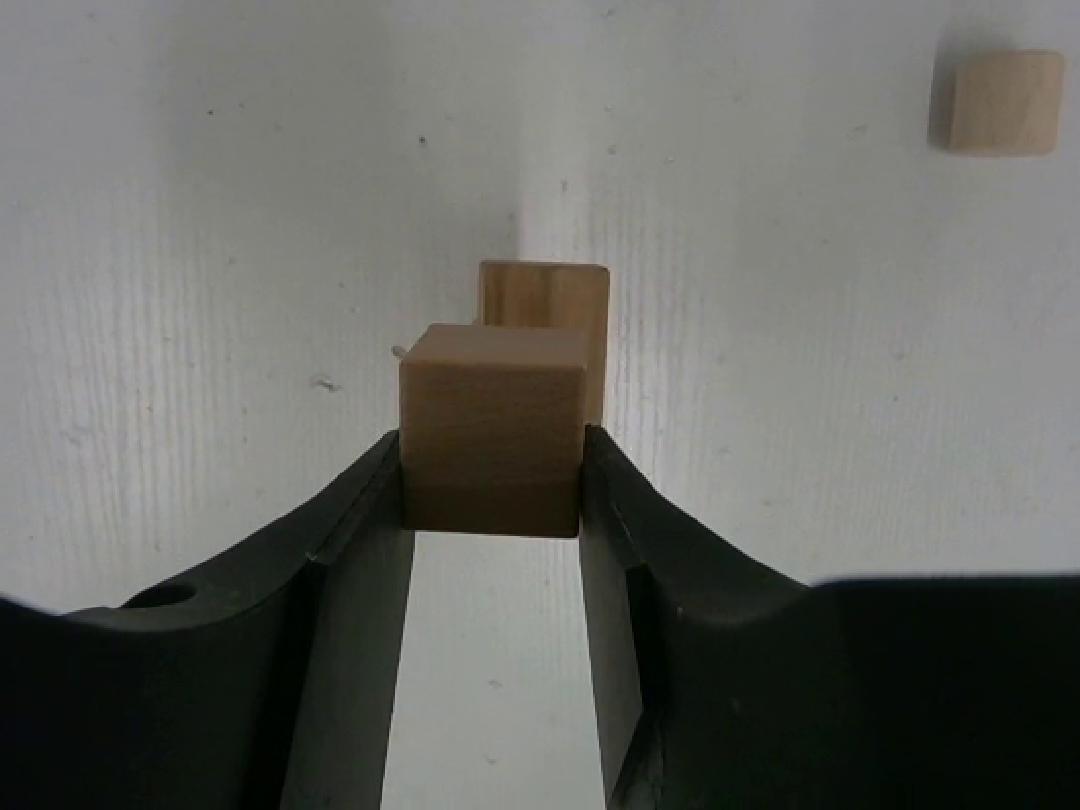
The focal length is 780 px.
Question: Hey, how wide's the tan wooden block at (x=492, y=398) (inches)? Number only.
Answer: 1.2

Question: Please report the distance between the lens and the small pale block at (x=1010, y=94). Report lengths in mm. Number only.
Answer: 236

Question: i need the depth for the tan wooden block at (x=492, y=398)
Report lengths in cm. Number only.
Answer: 13.0

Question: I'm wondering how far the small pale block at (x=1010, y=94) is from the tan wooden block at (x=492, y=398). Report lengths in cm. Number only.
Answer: 20.7

